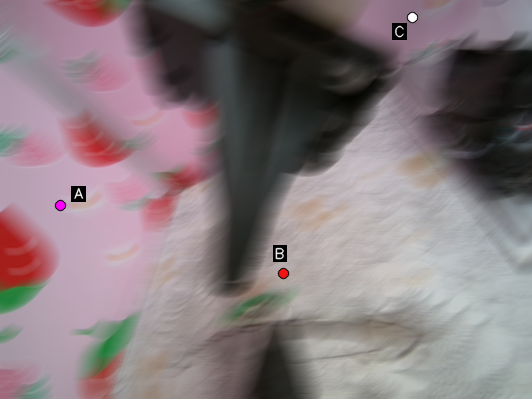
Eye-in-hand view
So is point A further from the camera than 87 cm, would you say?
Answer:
no
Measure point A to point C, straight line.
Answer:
87.8 cm
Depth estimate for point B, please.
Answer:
39.1 cm
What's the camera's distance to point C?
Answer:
49.3 cm
